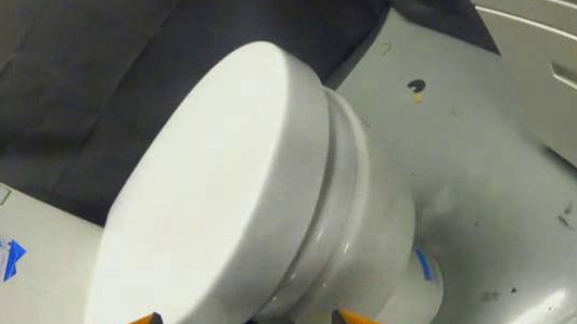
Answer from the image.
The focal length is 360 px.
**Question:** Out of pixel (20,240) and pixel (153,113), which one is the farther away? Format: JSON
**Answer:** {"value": "pixel (153,113)"}

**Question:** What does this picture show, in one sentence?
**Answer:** It shows a tilted close view of a big white rounded object on a grey surface, with a dark sheet behind it.

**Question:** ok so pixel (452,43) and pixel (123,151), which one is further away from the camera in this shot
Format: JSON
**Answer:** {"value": "pixel (123,151)"}

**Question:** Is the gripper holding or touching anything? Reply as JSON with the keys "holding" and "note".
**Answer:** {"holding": "unclear", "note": "Only the tips are visible, and no grasped object can be clearly seen."}

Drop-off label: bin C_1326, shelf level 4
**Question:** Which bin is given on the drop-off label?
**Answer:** The drop-off label gives bin C_1326.

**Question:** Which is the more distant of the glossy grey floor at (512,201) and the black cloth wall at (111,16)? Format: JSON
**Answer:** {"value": "black cloth wall"}

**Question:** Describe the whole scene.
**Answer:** A large, smooth white object with a flat rounded top and stacked rims fills the middle of a tilted view. It stands on a shiny grey surface with a few dark marks, in front of black cloth-like material. A smaller white object with a blue patch is partly hidden beside it, and orange tips show at the bottom edge.

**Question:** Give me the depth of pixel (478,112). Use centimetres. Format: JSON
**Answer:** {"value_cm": 63}

